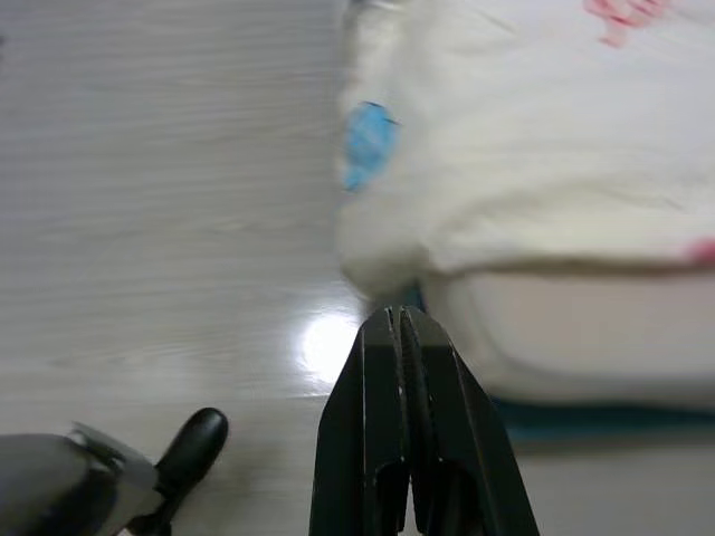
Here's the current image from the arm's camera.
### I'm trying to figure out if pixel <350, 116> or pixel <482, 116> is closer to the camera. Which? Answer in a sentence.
That would be pixel <482, 116>.

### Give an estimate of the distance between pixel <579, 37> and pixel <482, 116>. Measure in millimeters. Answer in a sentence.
It comes to 129mm.

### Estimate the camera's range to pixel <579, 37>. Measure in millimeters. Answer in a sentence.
I'd estimate 427mm.

